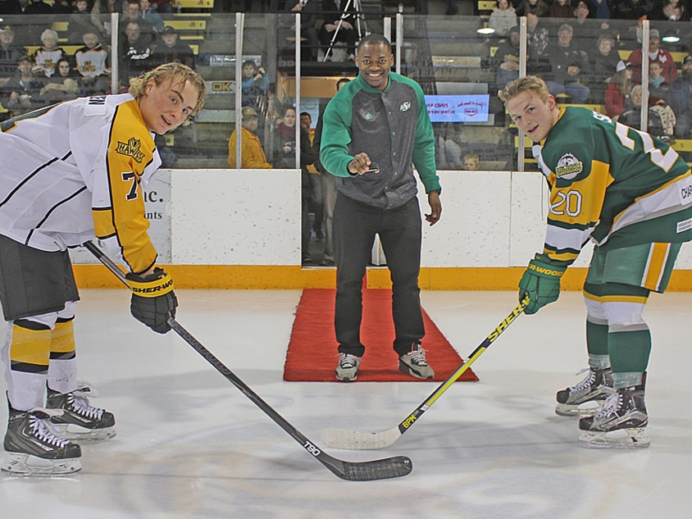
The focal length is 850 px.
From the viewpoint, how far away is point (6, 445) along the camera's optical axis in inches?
86.9

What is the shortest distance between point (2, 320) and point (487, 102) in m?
3.66

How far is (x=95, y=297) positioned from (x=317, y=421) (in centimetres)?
325

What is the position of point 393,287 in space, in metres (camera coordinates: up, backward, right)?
(-0.11, -3.48, 0.20)

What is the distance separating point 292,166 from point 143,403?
3428 millimetres

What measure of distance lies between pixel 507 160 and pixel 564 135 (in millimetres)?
3789

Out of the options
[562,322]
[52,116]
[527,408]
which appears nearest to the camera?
[52,116]

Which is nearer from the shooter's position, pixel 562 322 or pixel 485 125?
pixel 562 322

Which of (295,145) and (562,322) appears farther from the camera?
(295,145)

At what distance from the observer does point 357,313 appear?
3.42 m

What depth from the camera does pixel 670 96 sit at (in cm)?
629

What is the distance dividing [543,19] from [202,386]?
4.27 m

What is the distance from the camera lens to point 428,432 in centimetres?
262

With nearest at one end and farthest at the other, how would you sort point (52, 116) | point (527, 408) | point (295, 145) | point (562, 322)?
point (52, 116) → point (527, 408) → point (562, 322) → point (295, 145)

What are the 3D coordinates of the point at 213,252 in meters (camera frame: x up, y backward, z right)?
(0.05, -5.99, -0.94)

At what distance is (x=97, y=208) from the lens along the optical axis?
80.1 inches

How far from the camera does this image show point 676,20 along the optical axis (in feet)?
22.2

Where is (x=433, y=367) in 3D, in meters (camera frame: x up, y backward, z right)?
(-0.45, -3.51, 0.36)

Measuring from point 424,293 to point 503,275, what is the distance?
0.60m

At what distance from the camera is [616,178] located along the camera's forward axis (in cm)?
247

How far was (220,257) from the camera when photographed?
6.00 meters

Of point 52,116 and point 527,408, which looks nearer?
point 52,116

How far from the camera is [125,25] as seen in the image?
20.3 feet
